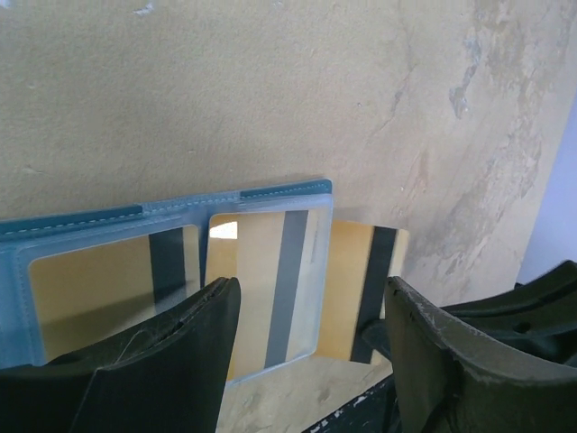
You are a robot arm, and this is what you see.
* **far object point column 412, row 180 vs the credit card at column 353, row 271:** point column 412, row 180
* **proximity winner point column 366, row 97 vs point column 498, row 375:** point column 498, row 375
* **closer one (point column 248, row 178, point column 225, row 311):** point column 225, row 311
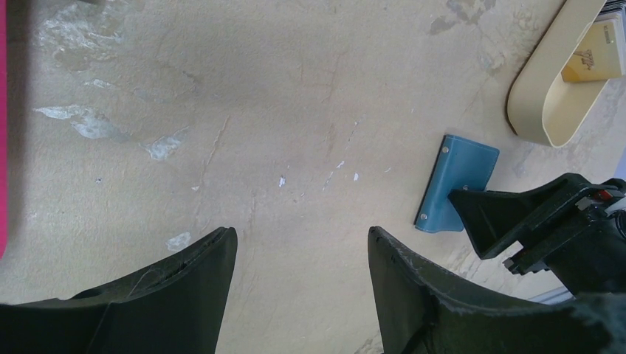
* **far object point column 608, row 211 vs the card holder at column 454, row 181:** the card holder at column 454, row 181
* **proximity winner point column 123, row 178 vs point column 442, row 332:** point column 442, row 332
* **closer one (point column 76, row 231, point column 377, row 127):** point column 76, row 231
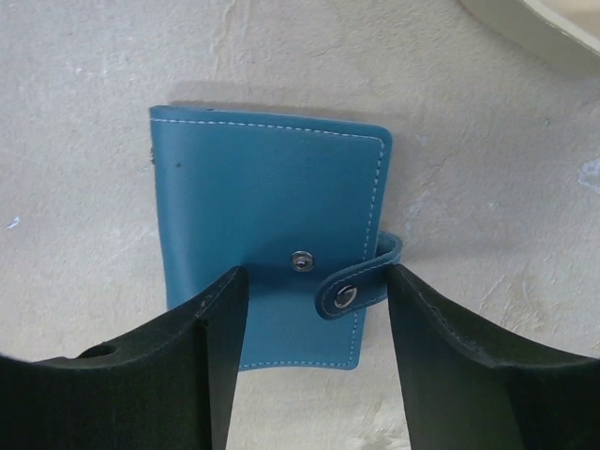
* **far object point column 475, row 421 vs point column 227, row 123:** point column 227, row 123
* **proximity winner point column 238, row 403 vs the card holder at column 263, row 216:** the card holder at column 263, row 216
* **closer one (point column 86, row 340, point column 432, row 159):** point column 432, row 159
